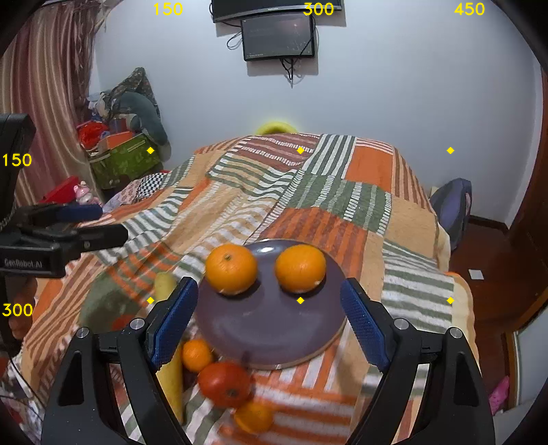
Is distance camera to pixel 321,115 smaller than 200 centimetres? Yes
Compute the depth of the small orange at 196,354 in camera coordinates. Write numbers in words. Eighteen centimetres
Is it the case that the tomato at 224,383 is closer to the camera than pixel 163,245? Yes
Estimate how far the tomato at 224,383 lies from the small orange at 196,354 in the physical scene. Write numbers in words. Five centimetres
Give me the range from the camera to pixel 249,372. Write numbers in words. Eighteen centimetres
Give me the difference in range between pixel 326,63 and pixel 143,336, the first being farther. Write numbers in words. Eighty centimetres
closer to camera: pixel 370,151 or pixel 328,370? Pixel 328,370
